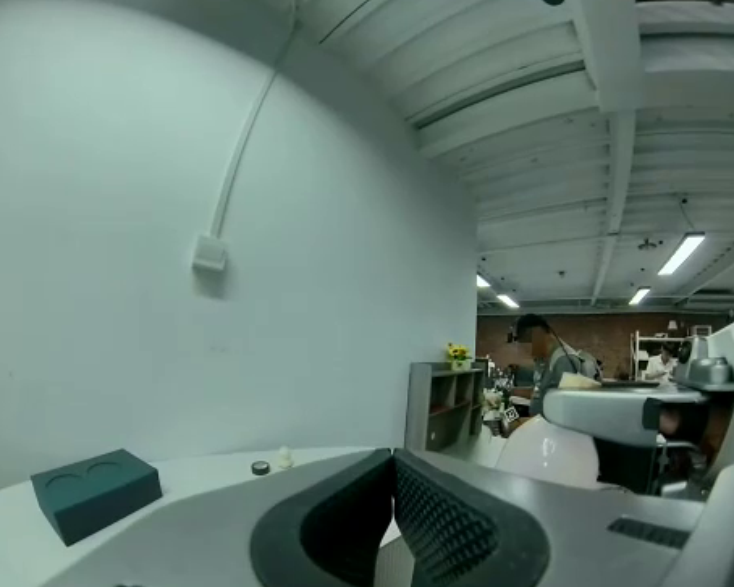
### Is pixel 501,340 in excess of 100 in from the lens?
Yes.

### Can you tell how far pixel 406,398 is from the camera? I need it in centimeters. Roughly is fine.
Approximately 125 cm.

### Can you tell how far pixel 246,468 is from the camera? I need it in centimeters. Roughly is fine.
Approximately 55 cm.

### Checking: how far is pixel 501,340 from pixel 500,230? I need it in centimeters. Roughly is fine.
Approximately 222 cm.

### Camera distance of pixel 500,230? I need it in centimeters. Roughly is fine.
Approximately 273 cm.

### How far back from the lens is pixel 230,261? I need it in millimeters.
Approximately 724 mm.

